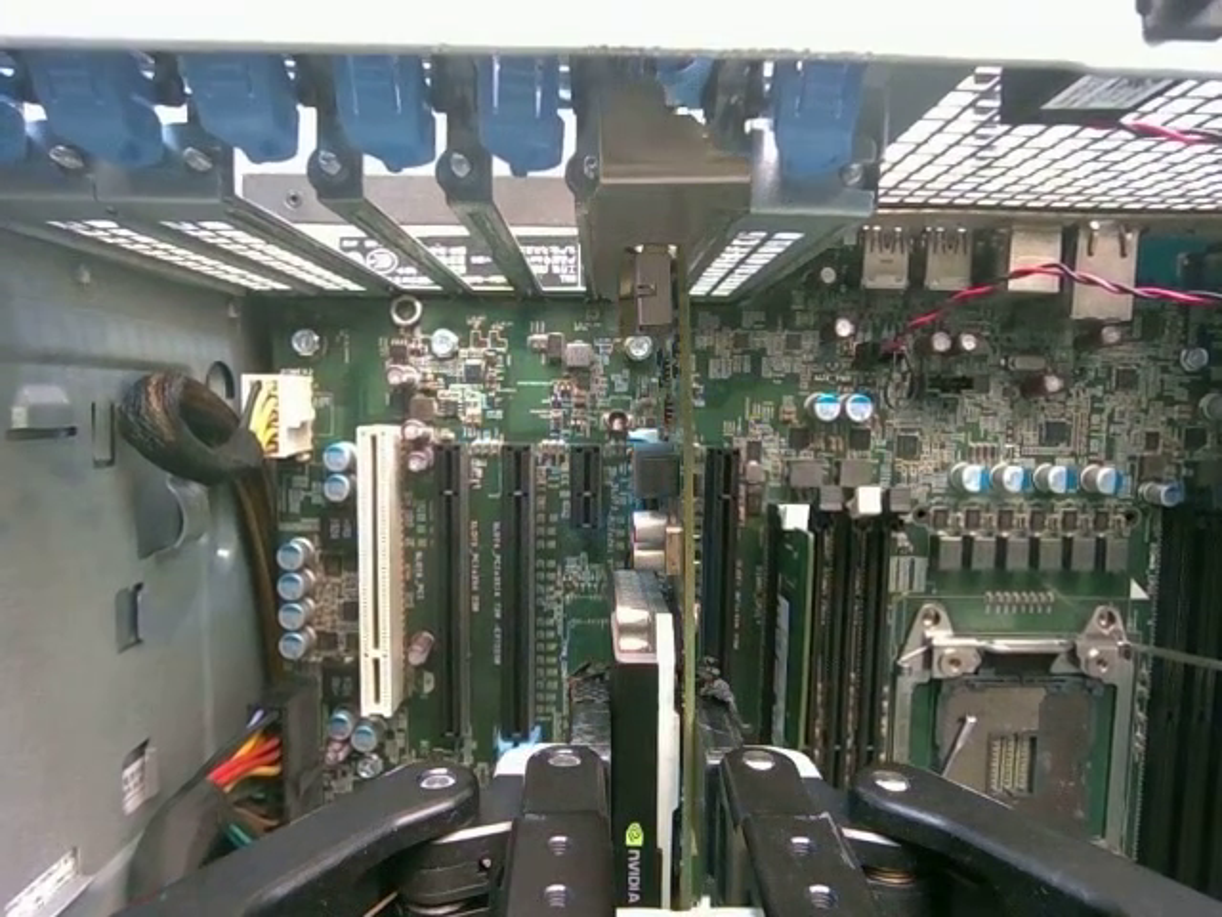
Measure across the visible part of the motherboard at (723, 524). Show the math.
Real span ≈ 27.5 cm
Endpoints: (279, 493), (1158, 556)
Span in pixels = √((1158 - 279)² + (556 - 493)²) = 881 px
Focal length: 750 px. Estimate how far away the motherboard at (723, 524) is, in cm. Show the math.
Distance = focal length × real span / span in pixels = 750 × 27.5 / 881 = 23.4 cm
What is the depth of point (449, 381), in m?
0.23
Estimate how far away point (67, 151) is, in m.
0.12
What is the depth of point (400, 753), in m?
0.24
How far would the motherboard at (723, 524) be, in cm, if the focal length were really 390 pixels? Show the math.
Distance = focal length × real span / span in pixels = 390 × 27.5 / 881 = 12.2 cm
